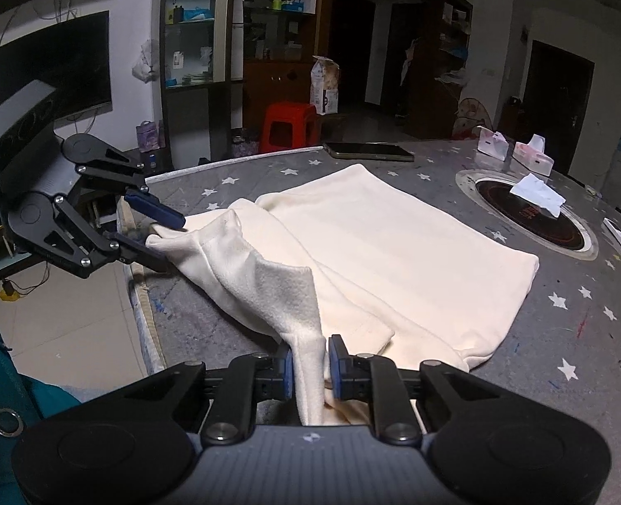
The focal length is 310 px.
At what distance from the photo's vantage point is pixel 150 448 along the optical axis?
44 mm

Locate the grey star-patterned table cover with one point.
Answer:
[579,311]

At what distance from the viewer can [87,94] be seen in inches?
52.14

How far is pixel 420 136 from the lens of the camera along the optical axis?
3.631m

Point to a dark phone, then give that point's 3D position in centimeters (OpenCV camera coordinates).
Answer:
[369, 150], at (10.7, -18.8, 53.7)

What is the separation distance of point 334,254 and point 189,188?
23.3cm

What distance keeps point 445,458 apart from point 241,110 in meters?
2.244

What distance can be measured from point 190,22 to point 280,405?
73.23 inches

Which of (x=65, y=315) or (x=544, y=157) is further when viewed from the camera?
(x=65, y=315)

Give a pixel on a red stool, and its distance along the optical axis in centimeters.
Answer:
(288, 126), 196.7 centimeters

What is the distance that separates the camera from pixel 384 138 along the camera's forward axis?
3.306 m

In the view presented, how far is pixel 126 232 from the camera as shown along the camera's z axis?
0.943 feet

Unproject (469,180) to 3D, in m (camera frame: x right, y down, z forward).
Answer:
(0.298, -0.138, 0.509)

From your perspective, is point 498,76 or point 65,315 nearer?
point 65,315

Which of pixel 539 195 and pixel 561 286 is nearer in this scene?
pixel 561 286

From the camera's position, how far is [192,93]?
5.470ft

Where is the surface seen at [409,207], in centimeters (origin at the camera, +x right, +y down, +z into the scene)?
(12.0, -5.5, 35.8)

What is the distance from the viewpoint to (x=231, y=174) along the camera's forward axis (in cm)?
42.3

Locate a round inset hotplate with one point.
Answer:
(530, 212)

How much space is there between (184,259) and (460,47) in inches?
178.21

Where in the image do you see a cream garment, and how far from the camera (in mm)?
(393, 250), 284 mm

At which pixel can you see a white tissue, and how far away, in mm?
(538, 194), 509 mm

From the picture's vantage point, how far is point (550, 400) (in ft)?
0.510
